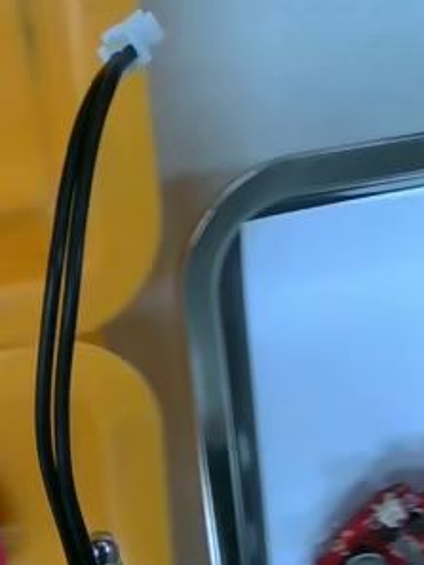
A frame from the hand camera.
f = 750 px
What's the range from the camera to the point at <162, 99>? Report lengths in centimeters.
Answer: 23.8 centimeters
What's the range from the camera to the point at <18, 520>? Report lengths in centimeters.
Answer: 25.9 centimeters
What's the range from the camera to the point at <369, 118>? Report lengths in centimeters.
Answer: 25.8 centimeters
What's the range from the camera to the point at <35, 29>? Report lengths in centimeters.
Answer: 21.8 centimeters
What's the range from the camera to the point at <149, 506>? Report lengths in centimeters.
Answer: 19.9 centimeters
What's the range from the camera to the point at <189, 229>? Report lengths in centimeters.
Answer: 25.2 centimeters
